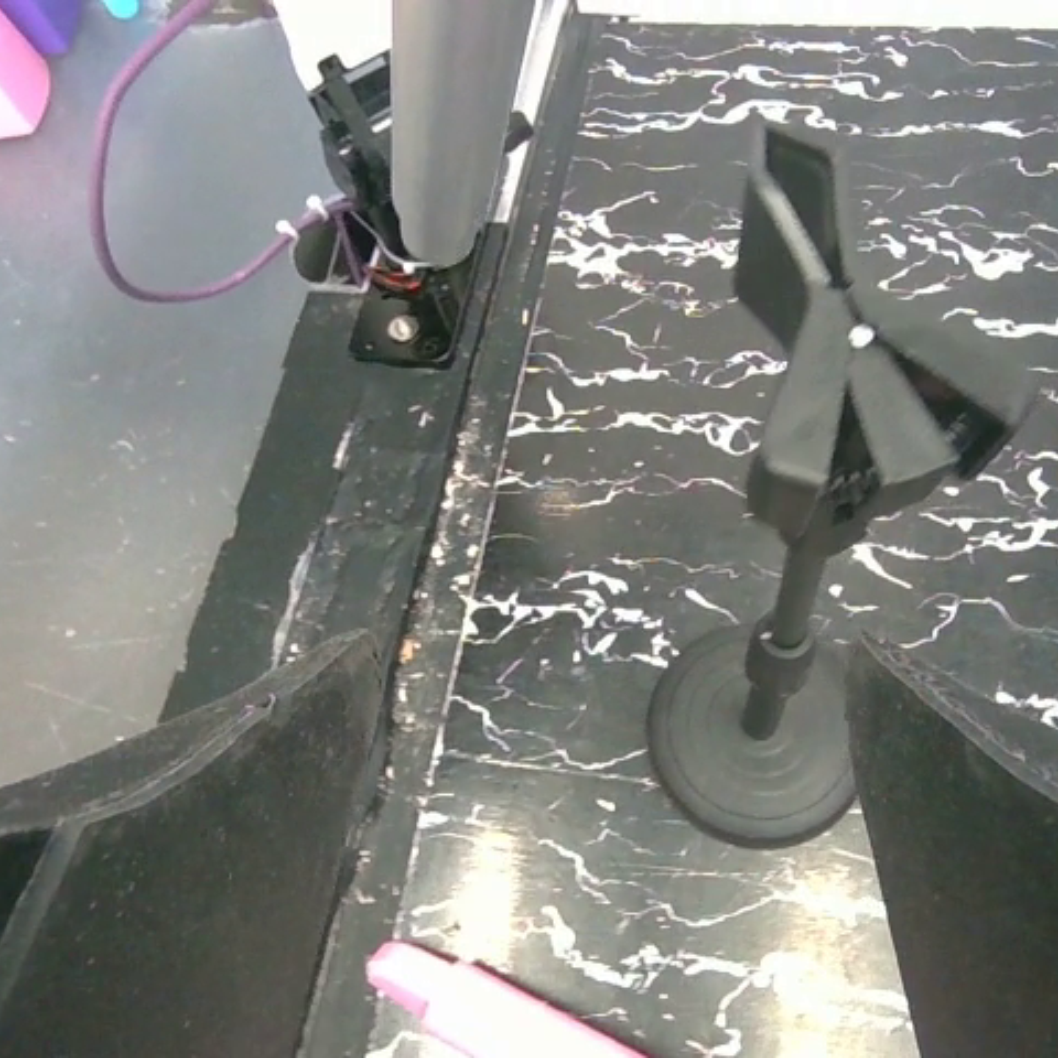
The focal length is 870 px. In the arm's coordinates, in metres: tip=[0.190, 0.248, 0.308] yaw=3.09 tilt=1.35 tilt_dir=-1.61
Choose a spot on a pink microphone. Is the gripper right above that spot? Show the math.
Pink microphone: pixel (470, 1008)
Where the gripper would land: (651, 870)
Gap right in the image ≈ -0.076 m
Gap up in the image ≈ -0.058 m
Image right, in the arm's axes = (cos(yaw), sin(yaw)) = (cos(3.09), sin(3.09)) = (-0.999, 0.052)
Image up, in the arm's axes = (-sin(yaw), cos(yaw)) = (-0.052, -0.999)
Move = gap right × image right + gap up × image up = -0.076 × (-0.999, 0.052) + (-0.058) × (-0.052, -0.999) = (0.079, 0.054) m
New position = tip + move = (0.190, 0.248) + (0.079, 0.054) = (0.269, 0.302) m
Length of the move = √(0.079² + 0.054²) = 0.096 m
Lined up (within 0.02 m)? 0.096 ≥ 0.02, so no
